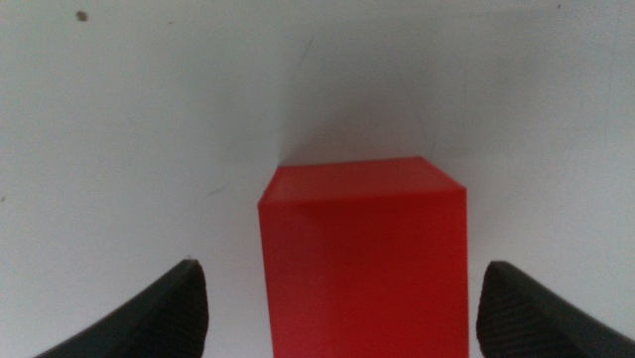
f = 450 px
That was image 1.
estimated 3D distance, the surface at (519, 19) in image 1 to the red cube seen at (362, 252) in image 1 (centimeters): 9.8
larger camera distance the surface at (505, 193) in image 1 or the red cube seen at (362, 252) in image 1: surface at (505, 193) in image 1
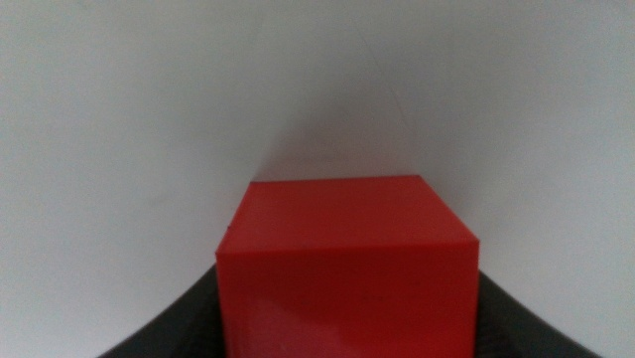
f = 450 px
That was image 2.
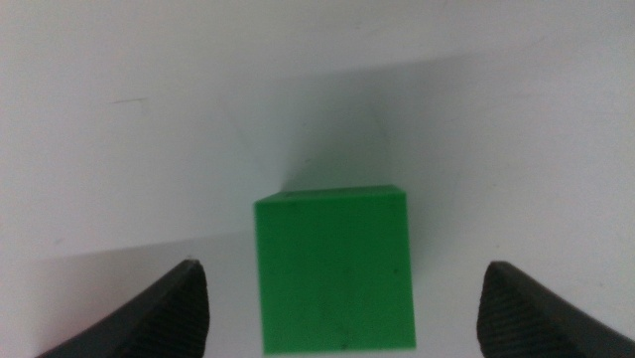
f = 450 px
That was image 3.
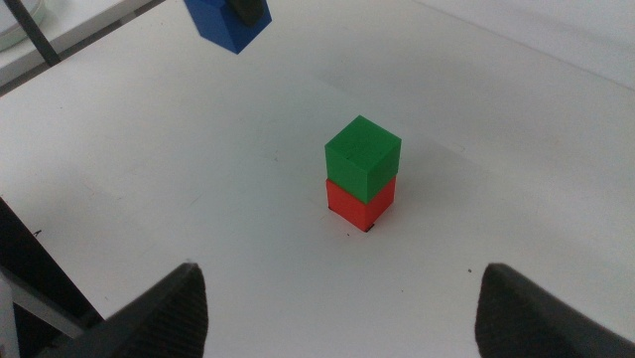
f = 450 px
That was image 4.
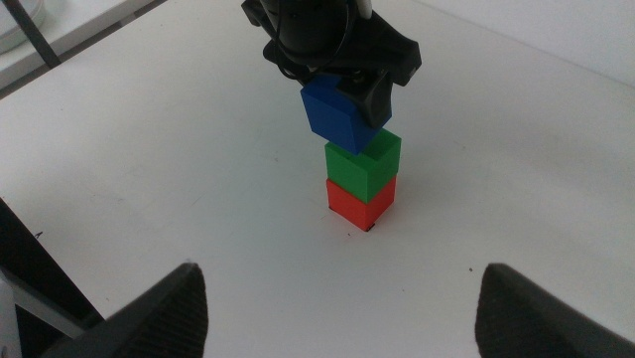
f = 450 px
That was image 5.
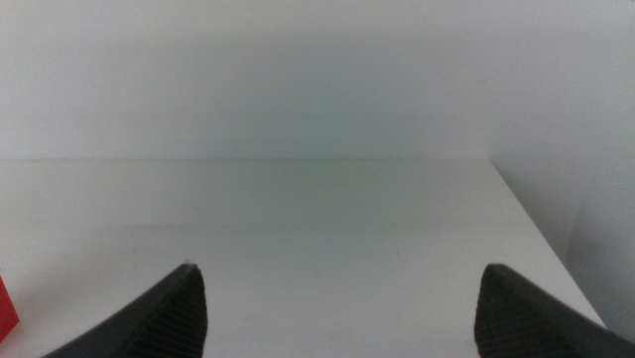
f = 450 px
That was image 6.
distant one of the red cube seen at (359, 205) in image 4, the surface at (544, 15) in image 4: surface at (544, 15) in image 4
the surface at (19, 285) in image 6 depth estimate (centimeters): 40.4
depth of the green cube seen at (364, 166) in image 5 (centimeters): 38.5
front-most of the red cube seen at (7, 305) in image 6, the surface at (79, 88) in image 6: red cube seen at (7, 305) in image 6
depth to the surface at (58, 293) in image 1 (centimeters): 17.3
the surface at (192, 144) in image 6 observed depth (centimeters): 64.2
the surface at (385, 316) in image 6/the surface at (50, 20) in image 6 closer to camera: surface at (385, 316) in image 6
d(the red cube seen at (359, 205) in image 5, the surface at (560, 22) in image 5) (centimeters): 36.1
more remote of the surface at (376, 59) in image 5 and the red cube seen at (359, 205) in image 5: red cube seen at (359, 205) in image 5
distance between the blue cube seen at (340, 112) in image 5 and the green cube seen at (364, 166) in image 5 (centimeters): 7.1
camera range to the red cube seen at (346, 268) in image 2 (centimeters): 9.2
